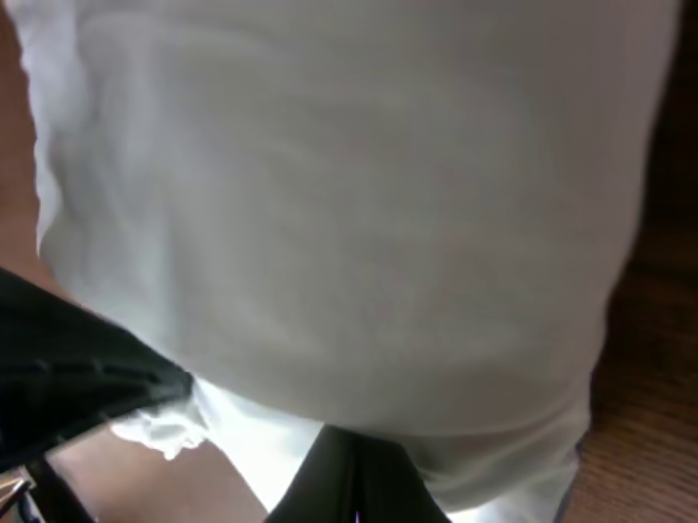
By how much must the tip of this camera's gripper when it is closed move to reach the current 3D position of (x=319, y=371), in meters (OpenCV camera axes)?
(-0.008, -0.011, 0.007)

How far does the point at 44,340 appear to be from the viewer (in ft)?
0.491

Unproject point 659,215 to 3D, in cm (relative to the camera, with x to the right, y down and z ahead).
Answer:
(4.8, -0.7, 7.2)

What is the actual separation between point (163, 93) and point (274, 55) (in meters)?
0.032

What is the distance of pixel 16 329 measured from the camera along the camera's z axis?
14.8 cm

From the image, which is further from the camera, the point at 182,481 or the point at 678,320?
the point at 182,481

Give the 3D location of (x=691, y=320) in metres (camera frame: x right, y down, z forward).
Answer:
(0.054, 0.009, 0.072)

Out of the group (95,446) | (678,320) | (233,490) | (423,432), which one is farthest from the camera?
(95,446)

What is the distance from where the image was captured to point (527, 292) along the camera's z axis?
0.086m

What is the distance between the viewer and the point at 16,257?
0.405m

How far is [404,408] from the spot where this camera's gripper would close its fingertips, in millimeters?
11

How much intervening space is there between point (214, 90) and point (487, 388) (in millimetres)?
83

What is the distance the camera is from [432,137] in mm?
83

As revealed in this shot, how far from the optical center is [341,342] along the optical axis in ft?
0.325

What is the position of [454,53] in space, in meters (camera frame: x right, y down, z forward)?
(0.018, -0.035, 0.078)

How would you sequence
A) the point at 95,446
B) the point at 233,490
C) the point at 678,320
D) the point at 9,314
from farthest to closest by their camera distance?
the point at 95,446
the point at 233,490
the point at 9,314
the point at 678,320

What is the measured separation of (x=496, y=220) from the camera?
83 mm

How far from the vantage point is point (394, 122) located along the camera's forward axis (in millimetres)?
84

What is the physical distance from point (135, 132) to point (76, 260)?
4.9 cm

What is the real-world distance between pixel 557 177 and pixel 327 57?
46mm

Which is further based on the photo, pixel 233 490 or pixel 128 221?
pixel 233 490

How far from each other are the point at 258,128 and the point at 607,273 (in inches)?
2.81

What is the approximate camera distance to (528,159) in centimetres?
7.9

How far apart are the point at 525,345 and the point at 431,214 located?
0.031m

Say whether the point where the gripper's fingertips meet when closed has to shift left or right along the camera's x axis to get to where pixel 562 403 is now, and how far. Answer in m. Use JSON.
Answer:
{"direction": "right", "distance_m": 0.040}

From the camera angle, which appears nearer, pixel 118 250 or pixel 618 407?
pixel 618 407

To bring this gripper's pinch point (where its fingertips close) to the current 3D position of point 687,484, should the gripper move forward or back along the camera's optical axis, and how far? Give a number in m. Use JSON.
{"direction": "back", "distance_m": 0.017}
